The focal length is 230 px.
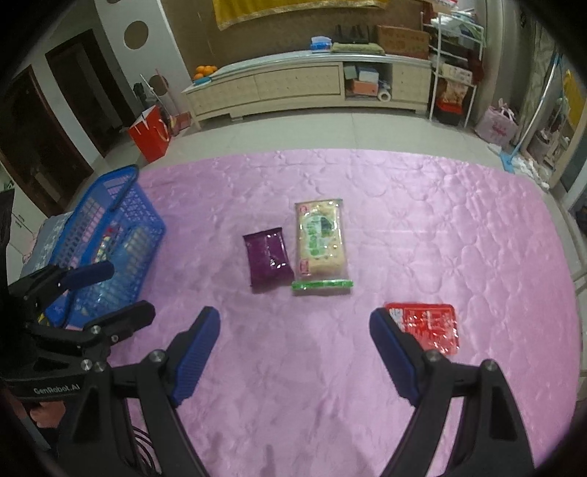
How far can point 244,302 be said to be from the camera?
0.860ft

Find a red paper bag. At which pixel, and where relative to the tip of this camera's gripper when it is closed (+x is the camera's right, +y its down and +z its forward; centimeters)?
[150, 132], offset (-104.3, -88.7, 109.4)

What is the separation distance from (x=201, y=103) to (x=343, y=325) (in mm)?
1738

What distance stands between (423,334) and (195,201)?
1.332 feet

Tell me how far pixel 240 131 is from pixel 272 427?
155.2 centimetres

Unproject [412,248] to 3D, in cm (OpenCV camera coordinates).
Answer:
(15.1, -0.1, 26.0)

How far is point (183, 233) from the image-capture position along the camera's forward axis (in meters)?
0.340

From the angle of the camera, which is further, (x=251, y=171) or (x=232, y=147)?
(x=232, y=147)

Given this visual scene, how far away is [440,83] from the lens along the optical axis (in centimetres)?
89.9

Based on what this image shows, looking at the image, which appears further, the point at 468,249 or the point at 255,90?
the point at 255,90

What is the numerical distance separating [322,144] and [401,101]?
0.704m

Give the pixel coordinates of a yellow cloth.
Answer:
(292, 2)

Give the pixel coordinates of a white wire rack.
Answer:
[455,62]

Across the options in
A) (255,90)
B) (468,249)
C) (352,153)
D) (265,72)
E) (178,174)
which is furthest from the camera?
(255,90)

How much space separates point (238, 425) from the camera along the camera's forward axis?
18.6 centimetres

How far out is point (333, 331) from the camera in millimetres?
229

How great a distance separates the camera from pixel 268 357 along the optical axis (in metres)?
0.224

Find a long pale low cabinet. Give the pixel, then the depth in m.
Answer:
(304, 86), 1.161 m

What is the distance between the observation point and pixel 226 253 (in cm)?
30.4

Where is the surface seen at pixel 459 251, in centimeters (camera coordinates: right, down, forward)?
(22.5, 0.3, 24.4)

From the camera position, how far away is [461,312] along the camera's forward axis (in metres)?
0.205
